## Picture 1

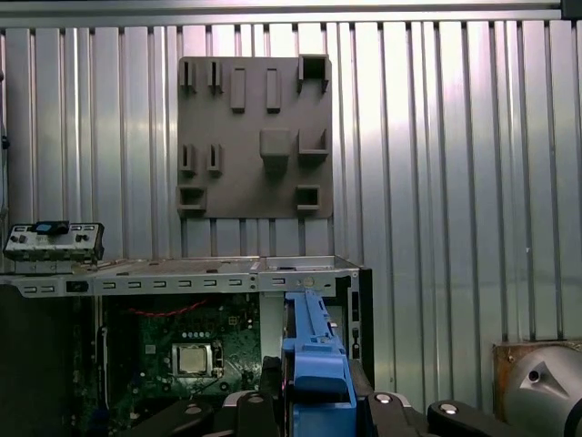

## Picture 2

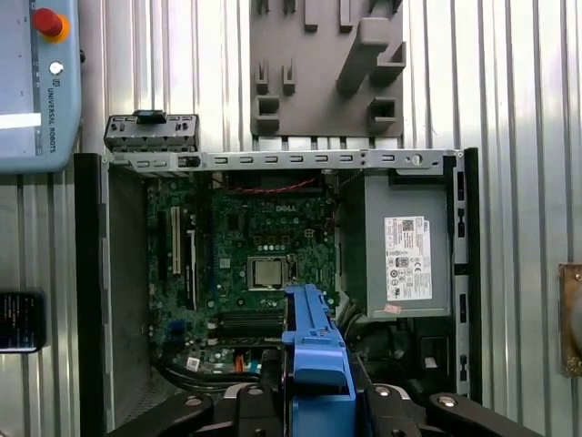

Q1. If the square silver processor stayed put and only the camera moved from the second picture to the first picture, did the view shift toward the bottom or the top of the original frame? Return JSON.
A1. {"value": "the top"}

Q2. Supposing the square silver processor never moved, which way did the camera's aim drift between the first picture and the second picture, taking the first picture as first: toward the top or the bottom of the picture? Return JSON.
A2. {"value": "the bottom"}

